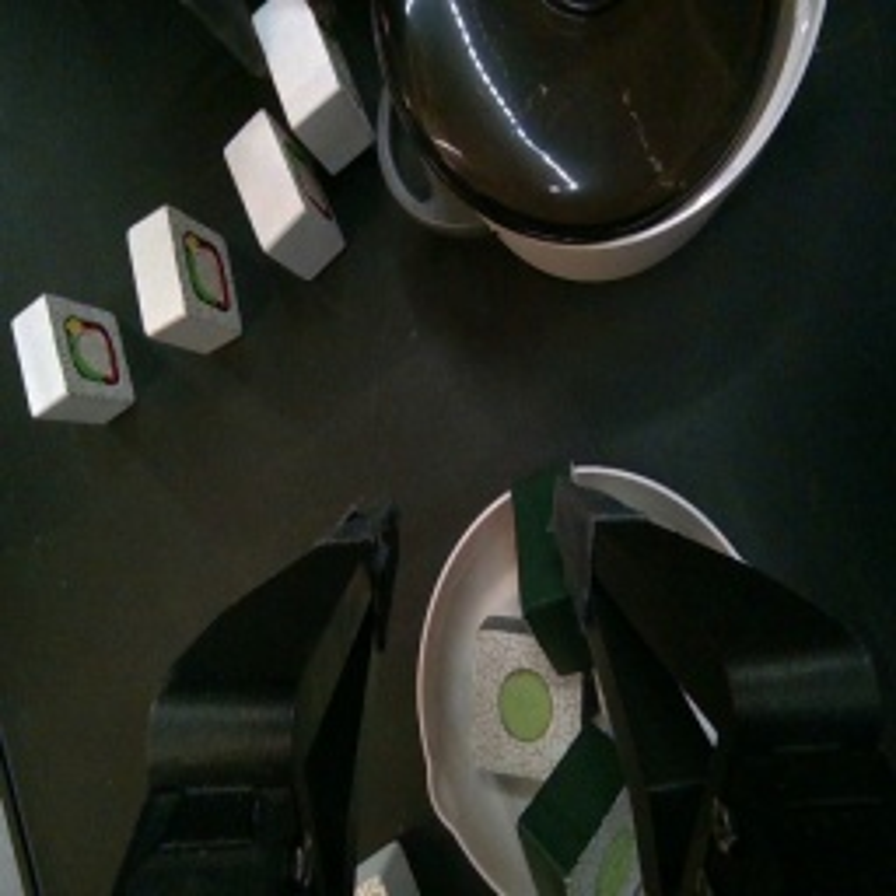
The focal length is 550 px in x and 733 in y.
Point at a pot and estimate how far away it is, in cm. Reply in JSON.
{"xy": [593, 138], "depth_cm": 14.1}
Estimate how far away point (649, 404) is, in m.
0.20
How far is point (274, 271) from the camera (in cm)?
24.1
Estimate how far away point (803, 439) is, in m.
0.18
